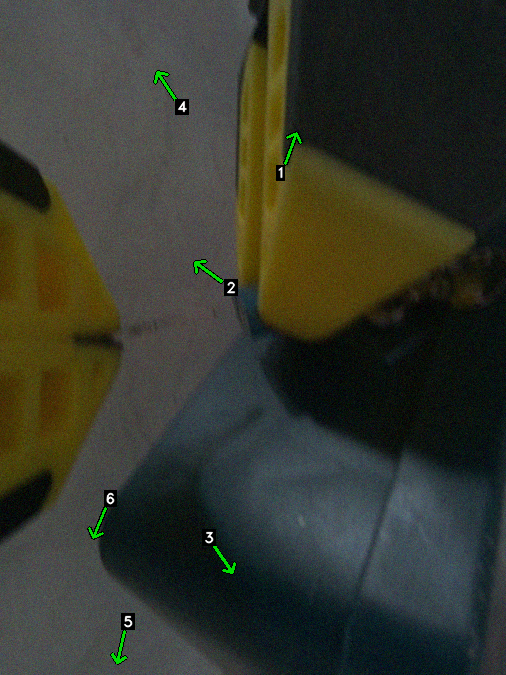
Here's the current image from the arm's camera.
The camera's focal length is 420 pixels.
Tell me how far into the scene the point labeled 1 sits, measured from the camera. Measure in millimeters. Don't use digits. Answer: Sixty-one millimetres
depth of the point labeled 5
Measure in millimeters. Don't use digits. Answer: One hundred twenty-nine millimetres
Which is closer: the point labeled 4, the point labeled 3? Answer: The point labeled 3
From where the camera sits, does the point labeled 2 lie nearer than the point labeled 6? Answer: No
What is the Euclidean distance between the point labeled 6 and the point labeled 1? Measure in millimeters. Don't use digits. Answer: One hundred thirty-nine millimetres
